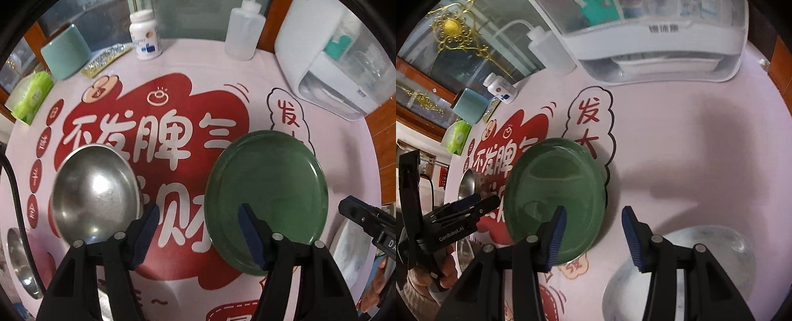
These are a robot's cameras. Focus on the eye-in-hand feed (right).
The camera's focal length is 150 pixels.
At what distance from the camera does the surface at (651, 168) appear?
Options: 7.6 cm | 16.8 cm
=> 16.8 cm
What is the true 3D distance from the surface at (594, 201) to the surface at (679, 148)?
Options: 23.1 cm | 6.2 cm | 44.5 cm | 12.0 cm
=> 12.0 cm
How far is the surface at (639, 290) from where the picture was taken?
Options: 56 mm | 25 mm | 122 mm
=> 122 mm
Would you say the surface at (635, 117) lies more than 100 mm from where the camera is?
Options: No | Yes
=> Yes
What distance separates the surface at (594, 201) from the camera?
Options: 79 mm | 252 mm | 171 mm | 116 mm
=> 171 mm
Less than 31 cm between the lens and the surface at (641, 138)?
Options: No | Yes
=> Yes
